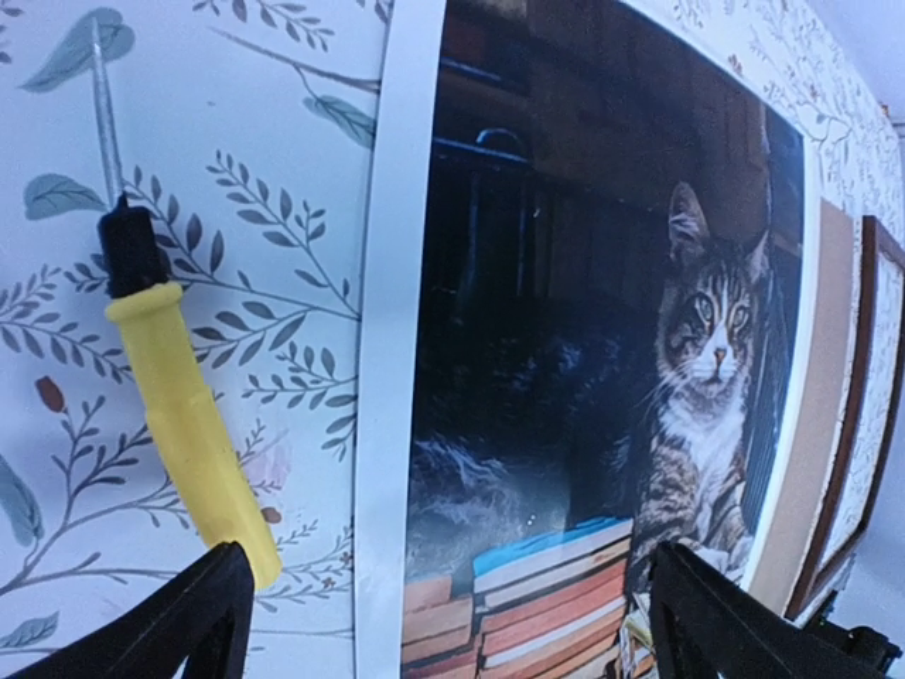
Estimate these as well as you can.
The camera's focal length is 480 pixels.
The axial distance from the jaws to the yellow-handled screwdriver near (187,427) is 0.014 m.
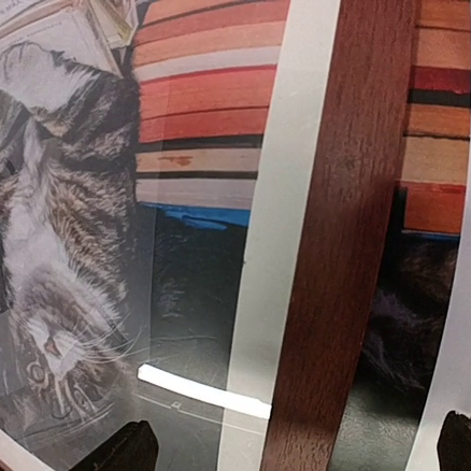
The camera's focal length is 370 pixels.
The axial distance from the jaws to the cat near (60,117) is 0.082 m.
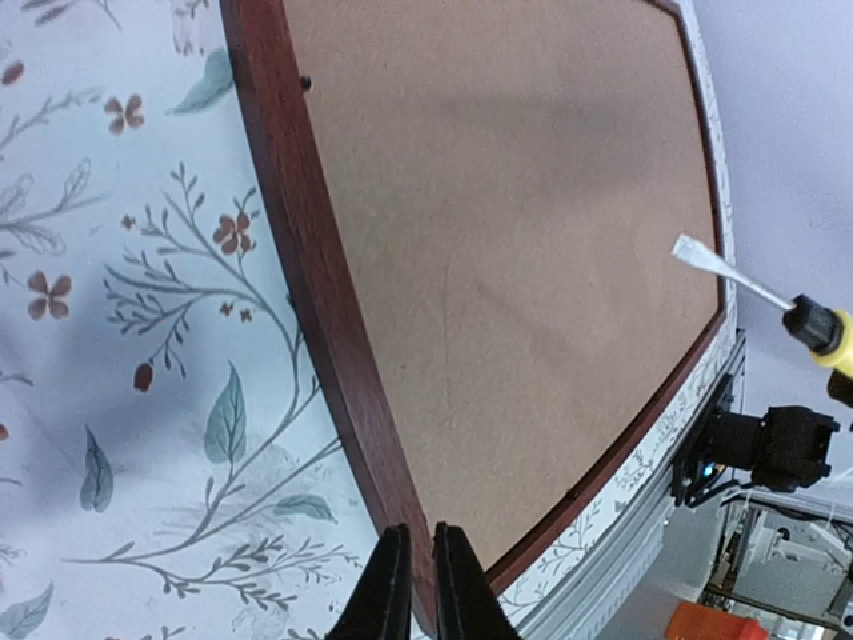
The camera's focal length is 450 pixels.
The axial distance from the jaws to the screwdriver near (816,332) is 0.025 m.
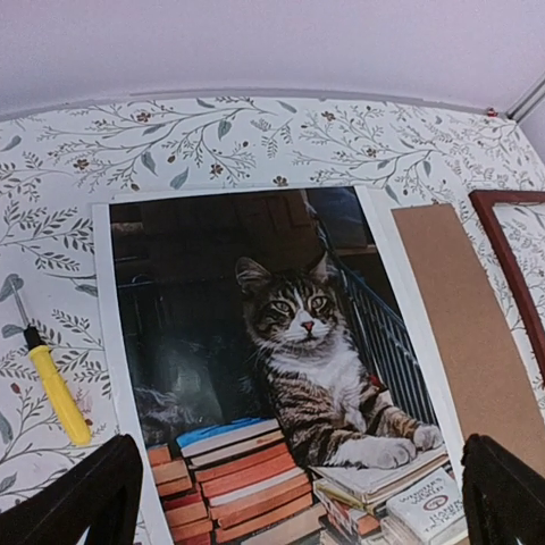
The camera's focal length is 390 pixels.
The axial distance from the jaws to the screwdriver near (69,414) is 0.105 m.
